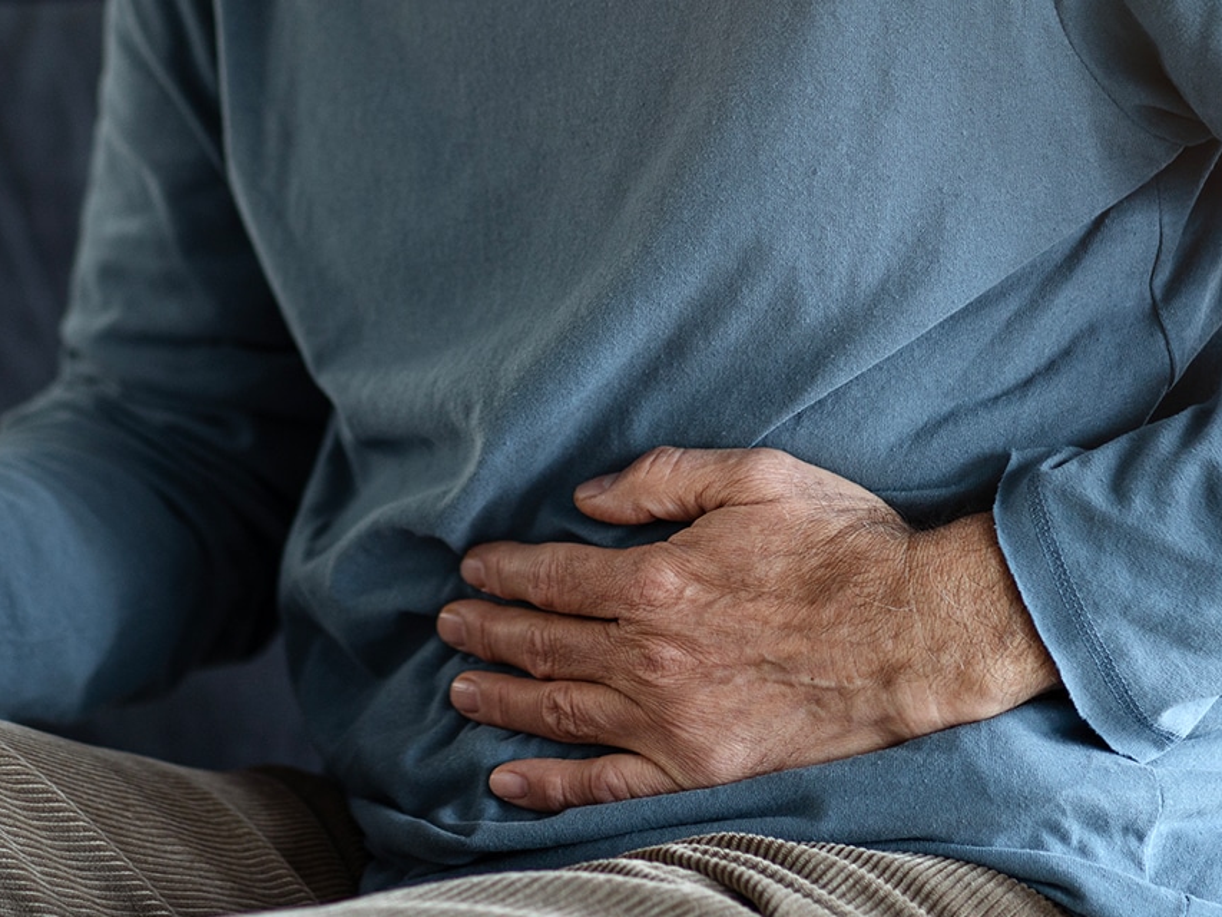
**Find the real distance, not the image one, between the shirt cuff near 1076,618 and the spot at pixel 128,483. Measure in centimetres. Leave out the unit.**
48.4

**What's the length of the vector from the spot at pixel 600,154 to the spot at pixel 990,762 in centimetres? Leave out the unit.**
28.8

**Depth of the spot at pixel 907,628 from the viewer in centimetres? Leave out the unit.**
69.1

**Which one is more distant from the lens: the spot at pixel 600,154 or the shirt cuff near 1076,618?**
spot at pixel 600,154

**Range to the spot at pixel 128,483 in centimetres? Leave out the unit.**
98.2

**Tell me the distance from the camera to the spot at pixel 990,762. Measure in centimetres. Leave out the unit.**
68.3

